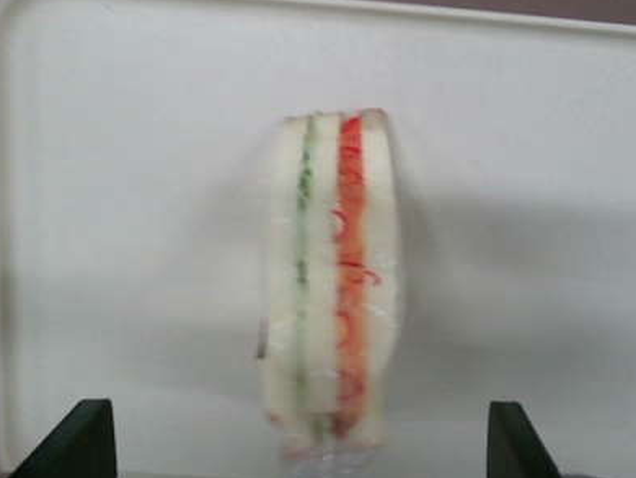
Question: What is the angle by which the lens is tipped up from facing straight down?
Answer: 15 degrees.

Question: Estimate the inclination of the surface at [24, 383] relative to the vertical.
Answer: 87 degrees.

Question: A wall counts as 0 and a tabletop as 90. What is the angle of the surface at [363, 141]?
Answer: 37 degrees.

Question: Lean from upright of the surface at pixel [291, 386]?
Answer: 64 degrees.

